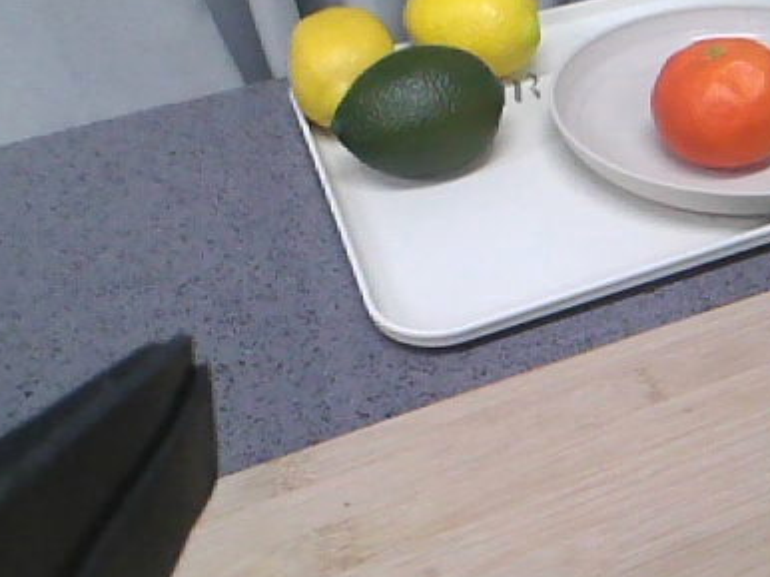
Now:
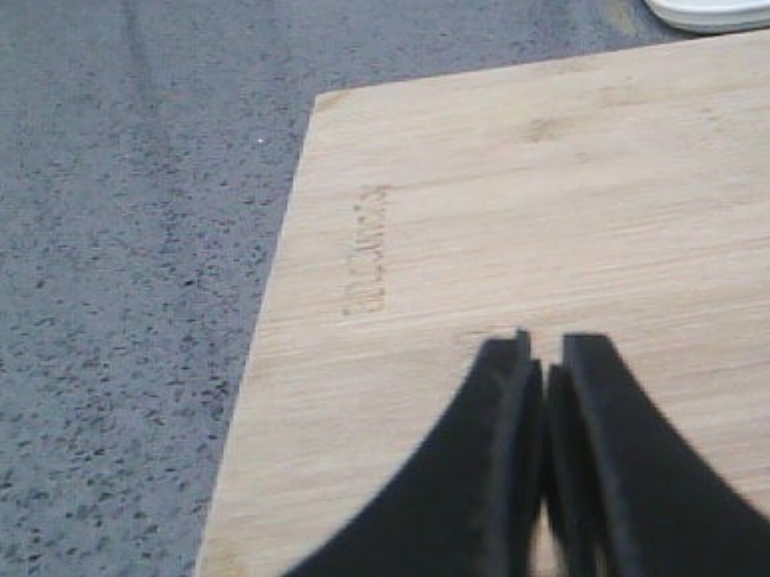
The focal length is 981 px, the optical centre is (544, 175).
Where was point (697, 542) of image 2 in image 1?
on the gripper
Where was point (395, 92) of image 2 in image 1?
hidden
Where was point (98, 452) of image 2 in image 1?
out of view
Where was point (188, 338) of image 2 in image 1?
out of view
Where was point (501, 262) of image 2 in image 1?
out of view
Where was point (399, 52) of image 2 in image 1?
hidden
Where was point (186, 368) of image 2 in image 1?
out of view
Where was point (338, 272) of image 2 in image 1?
out of view
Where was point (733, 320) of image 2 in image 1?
out of view
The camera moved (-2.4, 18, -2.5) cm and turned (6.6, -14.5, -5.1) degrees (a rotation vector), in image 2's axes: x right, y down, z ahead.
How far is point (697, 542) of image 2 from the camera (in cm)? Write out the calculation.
In image 1: it moves with the camera, so can't triangulate
Depth ≈ 6.9 cm
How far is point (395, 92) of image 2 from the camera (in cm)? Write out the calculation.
In image 1: hidden, so can't triangulate
Depth ≈ 36.0 cm
